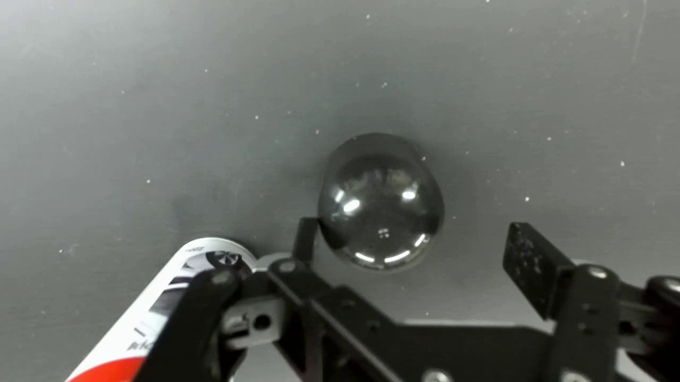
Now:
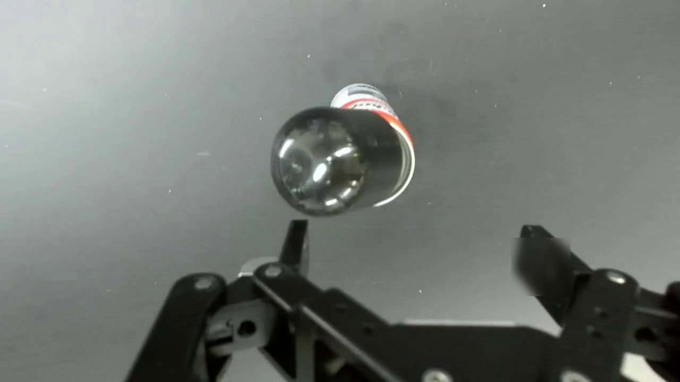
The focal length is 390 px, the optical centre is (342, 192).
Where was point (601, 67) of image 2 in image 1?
hidden
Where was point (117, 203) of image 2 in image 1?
out of view
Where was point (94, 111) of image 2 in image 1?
out of view
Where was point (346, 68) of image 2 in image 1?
[208, 212]
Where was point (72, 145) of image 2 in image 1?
out of view
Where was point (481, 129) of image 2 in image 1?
hidden
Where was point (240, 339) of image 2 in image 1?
on the gripper
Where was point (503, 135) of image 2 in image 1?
hidden
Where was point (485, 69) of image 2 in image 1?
[422, 263]
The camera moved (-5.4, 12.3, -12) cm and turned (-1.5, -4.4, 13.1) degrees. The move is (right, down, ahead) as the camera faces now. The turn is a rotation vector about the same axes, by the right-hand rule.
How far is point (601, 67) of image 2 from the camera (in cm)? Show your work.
Same point in image 1: hidden, so can't triangulate
Estimated depth: about 32.5 cm
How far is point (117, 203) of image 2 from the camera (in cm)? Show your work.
Same point in image 1: out of view, so can't triangulate
Estimated depth: about 37.7 cm
